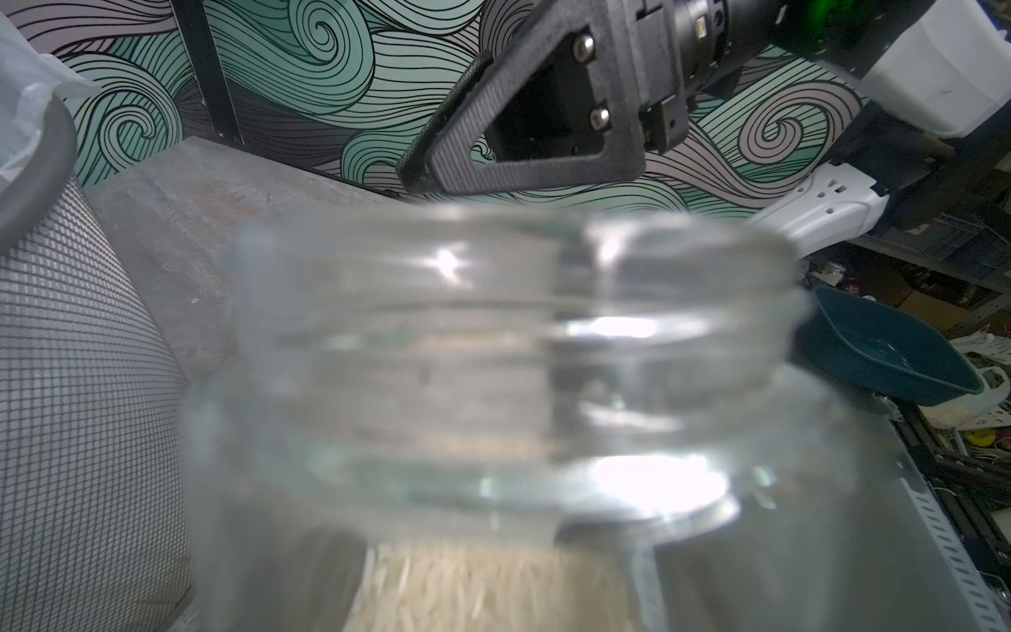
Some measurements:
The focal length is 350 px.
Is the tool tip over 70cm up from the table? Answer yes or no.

No.

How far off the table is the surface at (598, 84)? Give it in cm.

33.7

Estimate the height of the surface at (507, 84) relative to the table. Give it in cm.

33.2

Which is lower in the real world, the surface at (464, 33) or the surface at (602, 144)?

surface at (464, 33)

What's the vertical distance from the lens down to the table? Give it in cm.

36.9

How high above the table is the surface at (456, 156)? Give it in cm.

31.2

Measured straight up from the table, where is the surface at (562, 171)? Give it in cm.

31.2

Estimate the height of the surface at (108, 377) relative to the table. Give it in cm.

20.7

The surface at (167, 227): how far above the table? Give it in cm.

0.0

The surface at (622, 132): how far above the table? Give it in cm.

32.7

